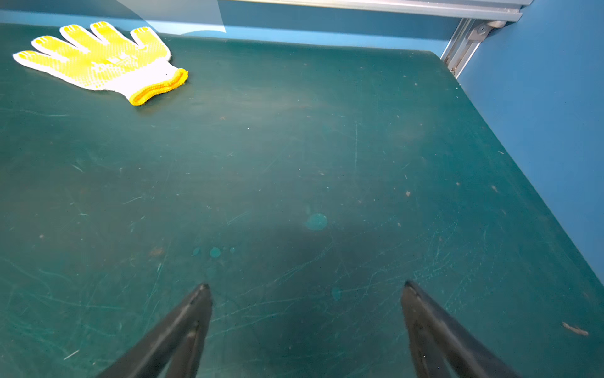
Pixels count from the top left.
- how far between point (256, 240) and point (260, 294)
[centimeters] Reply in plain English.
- The Euclidean distance from point (256, 240) to point (260, 294) measures 4.0 cm.
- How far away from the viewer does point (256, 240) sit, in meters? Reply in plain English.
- The distance between the lens and point (256, 240) is 0.180 m.
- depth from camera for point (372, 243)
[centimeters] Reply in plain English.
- The range from the camera to point (372, 243) is 18.9 cm.
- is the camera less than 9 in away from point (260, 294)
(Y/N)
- Y.
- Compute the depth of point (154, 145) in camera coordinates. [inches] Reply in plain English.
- Point (154, 145) sits 8.9 in from the camera.
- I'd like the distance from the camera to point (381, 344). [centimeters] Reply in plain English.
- The distance from the camera to point (381, 344) is 14.8 cm.
